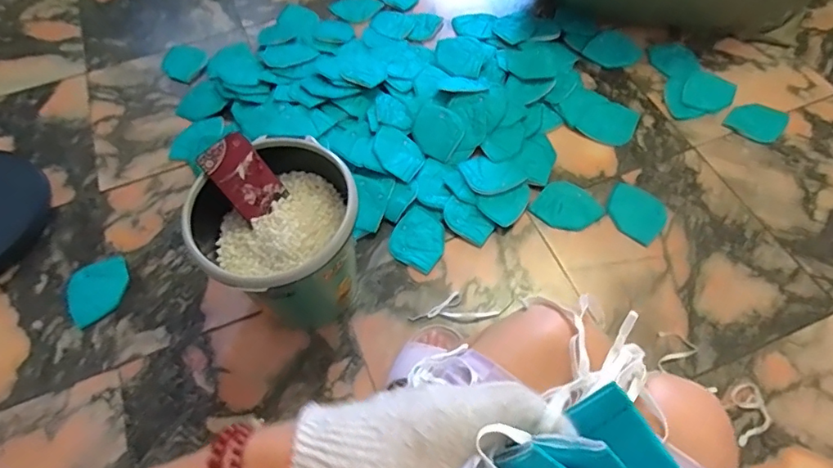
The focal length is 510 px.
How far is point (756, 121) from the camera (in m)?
1.120
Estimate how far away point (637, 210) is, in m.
1.010
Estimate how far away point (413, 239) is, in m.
0.993
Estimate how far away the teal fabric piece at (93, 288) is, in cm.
98.2
